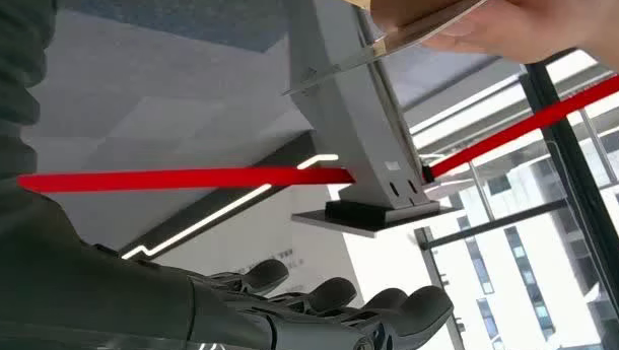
How far away from the viewer does the surface at (478,94) sit? Round it. Answer: 3.2 meters
Could you check if the surface at (281,206) is closer to the camera than 2 meters? Yes or no? Answer: no
Judging from the image, how far is the surface at (604,157) from the surface at (121,179)? Round it. Answer: 3.6 meters
